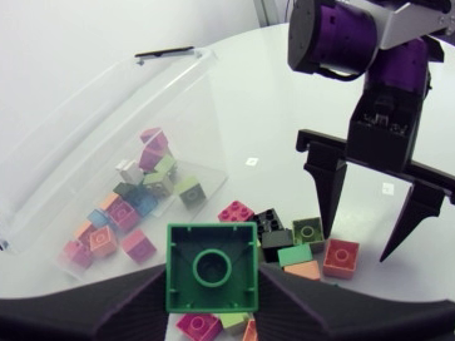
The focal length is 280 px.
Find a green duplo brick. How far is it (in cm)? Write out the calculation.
Pixel: (213, 266)
Edge pixels: (211, 223), (211, 312)
Apparent size = 312 - 223 = 89 px
Physical size ≈ 3.1 cm
Depth = focal length · physical size / apparent size = 280 · 3.1 / 89 = 9.8 cm
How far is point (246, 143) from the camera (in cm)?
44.1
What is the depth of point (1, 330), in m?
0.036
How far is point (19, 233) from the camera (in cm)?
16.9
